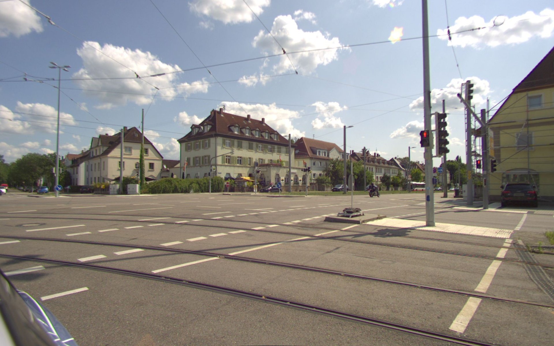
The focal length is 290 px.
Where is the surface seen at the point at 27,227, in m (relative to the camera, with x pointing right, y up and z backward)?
(-7.36, -1.63, -8.63)

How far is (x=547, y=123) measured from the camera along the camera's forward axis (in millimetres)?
22247

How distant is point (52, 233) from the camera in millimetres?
7658

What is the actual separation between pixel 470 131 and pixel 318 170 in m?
49.2

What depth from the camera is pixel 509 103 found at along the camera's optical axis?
942 inches

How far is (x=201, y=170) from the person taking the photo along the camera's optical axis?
54.7 meters

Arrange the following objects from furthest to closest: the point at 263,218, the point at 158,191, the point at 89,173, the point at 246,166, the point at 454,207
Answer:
1. the point at 89,173
2. the point at 246,166
3. the point at 158,191
4. the point at 454,207
5. the point at 263,218

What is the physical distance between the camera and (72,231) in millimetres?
7978

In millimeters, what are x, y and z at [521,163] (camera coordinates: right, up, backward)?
(20068, 677, -23229)

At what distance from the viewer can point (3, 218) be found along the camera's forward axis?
34.9ft

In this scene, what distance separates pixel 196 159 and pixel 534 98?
49.3 metres

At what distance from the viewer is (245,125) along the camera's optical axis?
2460 inches

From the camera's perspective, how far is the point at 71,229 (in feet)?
27.6

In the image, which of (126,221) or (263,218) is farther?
(263,218)

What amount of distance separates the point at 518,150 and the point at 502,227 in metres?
18.9

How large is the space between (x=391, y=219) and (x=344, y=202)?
12.7 metres

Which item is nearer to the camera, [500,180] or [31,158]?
[500,180]

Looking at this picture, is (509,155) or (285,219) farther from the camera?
(509,155)

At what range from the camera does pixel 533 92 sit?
22.9 m

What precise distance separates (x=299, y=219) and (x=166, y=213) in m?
5.93

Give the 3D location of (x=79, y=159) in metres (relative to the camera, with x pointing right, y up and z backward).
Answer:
(-53.27, 3.39, -79.54)

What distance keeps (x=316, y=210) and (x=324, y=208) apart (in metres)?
1.50

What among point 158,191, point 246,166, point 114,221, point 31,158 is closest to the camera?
point 114,221
